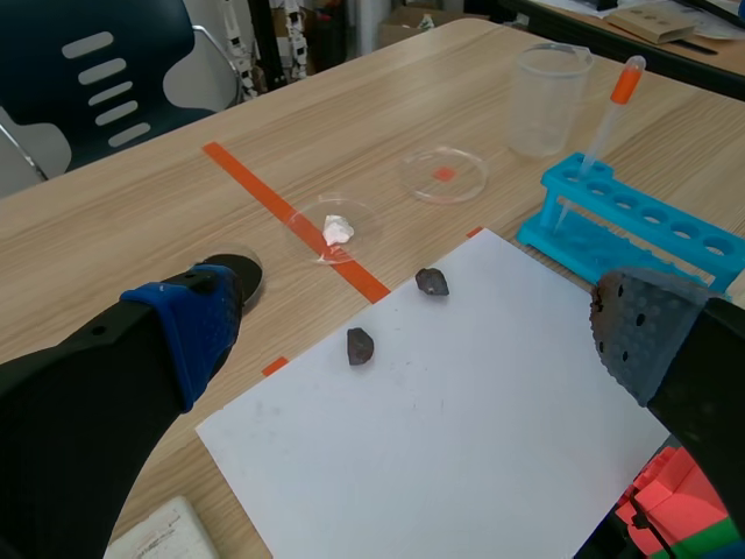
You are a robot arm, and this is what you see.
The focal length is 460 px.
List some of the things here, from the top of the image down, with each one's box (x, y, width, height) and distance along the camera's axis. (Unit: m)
1. dark blue chair: [0, 0, 242, 170]; 0.981 m
2. cardboard box: [605, 5, 90, 39]; 0.837 m
3. clear plastic beaker: [508, 43, 85, 114]; 0.434 m
4. plastic dropper: [554, 56, 92, 177]; 0.296 m
5. clear petri dish: [399, 147, 89, 57]; 0.487 m
6. blue test tube rack: [517, 154, 228, 138]; 0.388 m
7. clear petri dish: [285, 193, 97, 71]; 0.438 m
8. white powder chunk: [322, 215, 32, 32]; 0.414 m
9. white paper sheet: [198, 231, 468, 328]; 0.303 m
10. clear petri dish: [197, 242, 68, 74]; 0.393 m
11. dark gray rock: [416, 268, 33, 28]; 0.365 m
12. dark gray rock: [347, 327, 27, 39]; 0.325 m

